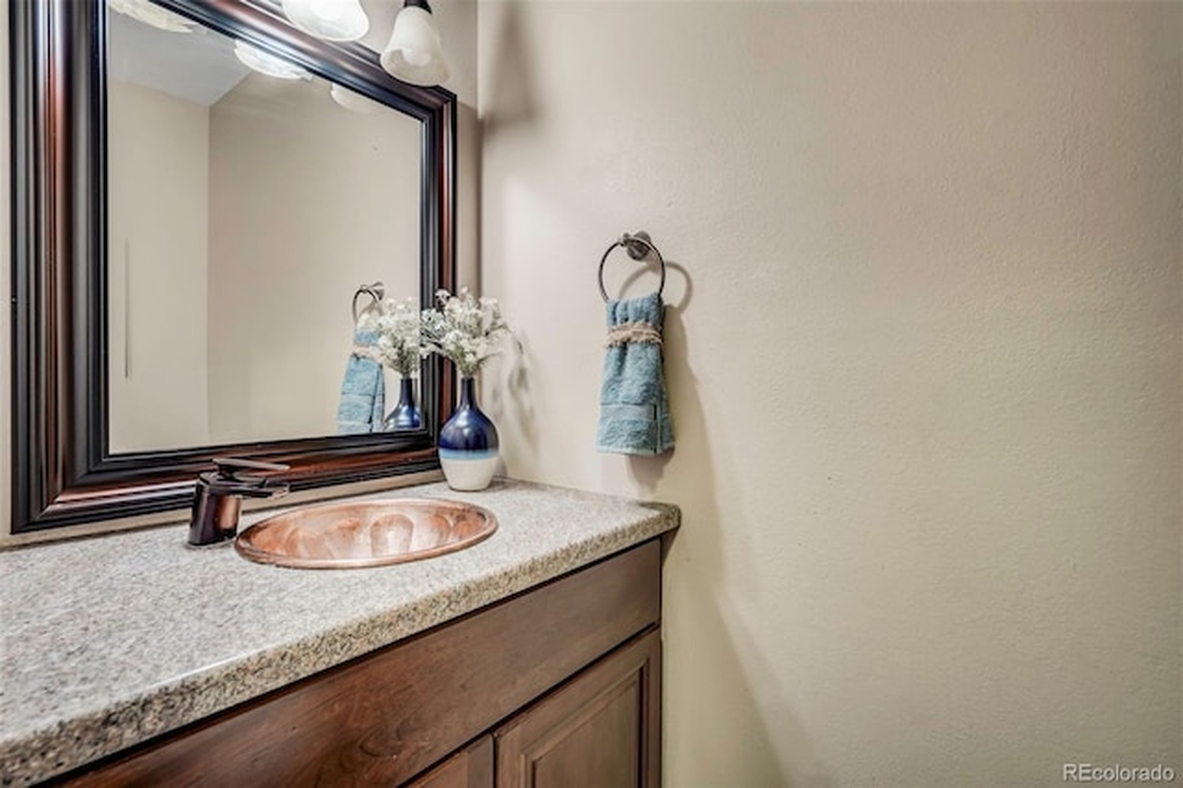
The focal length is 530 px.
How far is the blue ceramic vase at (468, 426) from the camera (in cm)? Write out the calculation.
Opposite edges: (468, 376), (468, 491)
Actual span ~ 26.6 cm
Apparent span = 491 - 376 = 115 px
Distance = focal length * actual span / apparent span = 530 * 26.6 / 115 = 122.6 cm
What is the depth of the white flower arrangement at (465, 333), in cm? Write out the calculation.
Opposite edges: (426, 309), (493, 357)
Actual span ~ 19.5 cm
Apparent span = sqrt((493 - 426)**2 + (357 - 309)**2) = 82 px
Distance = focal length * actual span / apparent span = 530 * 19.5 / 82 = 126.0 cm
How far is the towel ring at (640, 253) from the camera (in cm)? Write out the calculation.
Opposite edges: (648, 234), (603, 301)
Actual span ~ 17.0 cm
Apparent span = sqrt((648 - 603)**2 + (301 - 234)**2) = 81 px
Distance = focal length * actual span / apparent span = 530 * 17.0 / 81 = 111.2 cm
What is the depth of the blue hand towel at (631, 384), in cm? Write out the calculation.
Opposite edges: (636, 297), (635, 455)
Actual span ~ 31.8 cm
Apparent span = sqrt((636 - 635)**2 + (455 - 297)**2) = 158 px
Distance = focal length * actual span / apparent span = 530 * 31.8 / 158 = 106.7 cm
